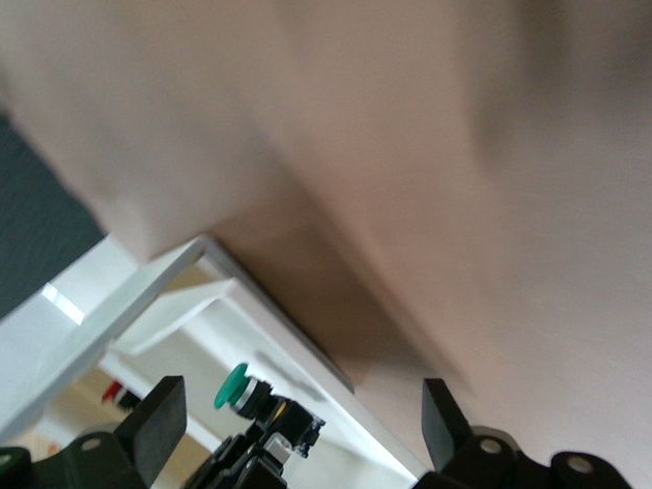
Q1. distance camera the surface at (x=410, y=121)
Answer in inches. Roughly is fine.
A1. around 7 inches

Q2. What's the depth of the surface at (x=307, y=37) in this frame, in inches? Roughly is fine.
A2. around 7 inches

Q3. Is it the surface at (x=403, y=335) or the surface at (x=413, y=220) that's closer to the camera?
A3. the surface at (x=413, y=220)

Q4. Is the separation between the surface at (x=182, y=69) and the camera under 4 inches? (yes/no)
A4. no

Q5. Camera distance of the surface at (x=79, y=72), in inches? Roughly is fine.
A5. around 14 inches

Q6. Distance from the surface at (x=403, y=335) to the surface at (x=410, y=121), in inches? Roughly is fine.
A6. around 8 inches

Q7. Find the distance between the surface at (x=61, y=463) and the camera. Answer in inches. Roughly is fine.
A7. around 4 inches

